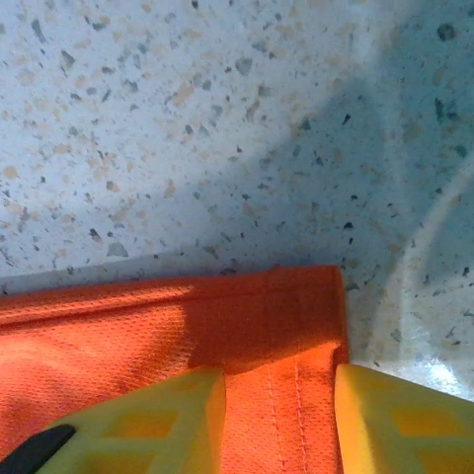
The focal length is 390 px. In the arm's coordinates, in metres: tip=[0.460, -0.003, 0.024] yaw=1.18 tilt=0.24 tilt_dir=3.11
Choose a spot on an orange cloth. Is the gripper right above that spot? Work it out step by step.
Orange cloth: pixel (42, 355)
Where the gripper would land: (281, 370)
Offset right in the picture ≈ -0.066 m
Offset up in the picture ≈ 0.000 m
Picture right, in the arm's axes = (cos(yaw), sin(yaw)) = (cos(1.18), sin(1.18)) = (0.381, 0.925)
Picture up, in the arm's axes = (-sin(yaw), cos(yaw)) = (-0.925, 0.381)
Move = offset right × picture right + offset up × picture up = -0.066 × (0.381, 0.925) + 0.000 × (-0.925, 0.381) = (-0.025, -0.061) m
Goal = tip + move = (0.460, -0.003) + (-0.025, -0.061) = (0.435, -0.064) m
Distance to move = √((-0.025)² + (-0.061)²) = 0.066 m
Lined up (within 0.02 m)? 0.066 ≥ 0.02, so no
